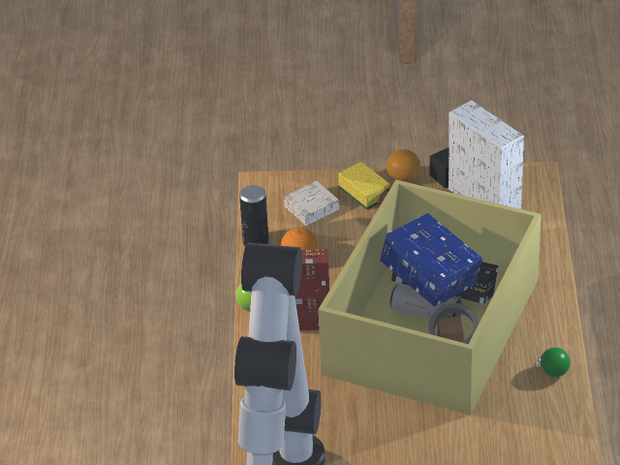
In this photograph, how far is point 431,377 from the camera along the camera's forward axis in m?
4.01

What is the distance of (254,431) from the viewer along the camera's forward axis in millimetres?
3457

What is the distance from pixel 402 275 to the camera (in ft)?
13.72

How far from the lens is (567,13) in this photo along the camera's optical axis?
20.376 ft

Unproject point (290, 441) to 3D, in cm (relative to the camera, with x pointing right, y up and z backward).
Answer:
(-3.5, -37.2, -387.7)

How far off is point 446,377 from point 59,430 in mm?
1344

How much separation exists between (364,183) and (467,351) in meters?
0.67

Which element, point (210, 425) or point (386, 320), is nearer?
point (386, 320)

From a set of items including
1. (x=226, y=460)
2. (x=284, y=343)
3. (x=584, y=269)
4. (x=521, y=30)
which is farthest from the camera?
(x=521, y=30)

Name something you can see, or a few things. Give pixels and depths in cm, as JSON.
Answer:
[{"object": "ball", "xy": [555, 361], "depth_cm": 406.2}, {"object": "box", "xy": [431, 259], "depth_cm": 413.7}]

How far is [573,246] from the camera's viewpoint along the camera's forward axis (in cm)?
545.4

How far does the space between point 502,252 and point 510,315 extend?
0.18 m

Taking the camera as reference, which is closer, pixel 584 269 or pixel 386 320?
pixel 386 320

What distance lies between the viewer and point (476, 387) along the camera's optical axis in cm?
402.5

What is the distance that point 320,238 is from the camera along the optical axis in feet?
14.52

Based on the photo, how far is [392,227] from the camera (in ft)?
14.15

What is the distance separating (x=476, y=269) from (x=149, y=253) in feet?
4.94

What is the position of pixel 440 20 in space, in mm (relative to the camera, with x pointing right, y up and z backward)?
(372, 604, -6205)
